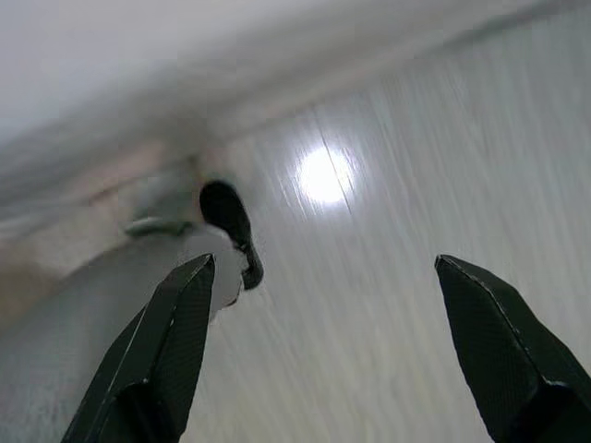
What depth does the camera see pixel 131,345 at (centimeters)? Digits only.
7.4
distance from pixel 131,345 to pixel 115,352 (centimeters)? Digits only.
0.3
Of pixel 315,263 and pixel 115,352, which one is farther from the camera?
pixel 315,263
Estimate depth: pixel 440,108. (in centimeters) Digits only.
60.1
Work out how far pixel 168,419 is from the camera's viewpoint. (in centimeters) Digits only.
7.3
